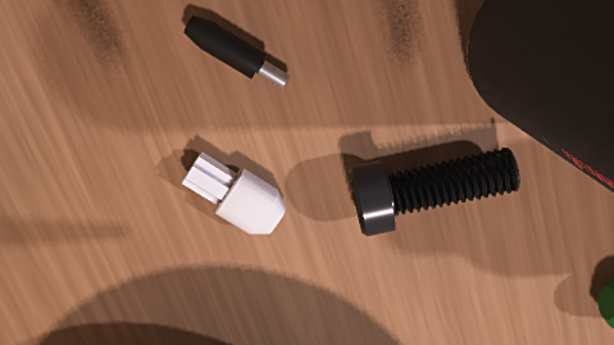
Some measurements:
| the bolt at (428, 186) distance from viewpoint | 7.8 in |
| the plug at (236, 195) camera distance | 8.0 in |
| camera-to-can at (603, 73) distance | 4.4 in |
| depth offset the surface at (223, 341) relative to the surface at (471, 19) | 1.5 in |
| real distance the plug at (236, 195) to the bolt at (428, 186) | 2.5 in |
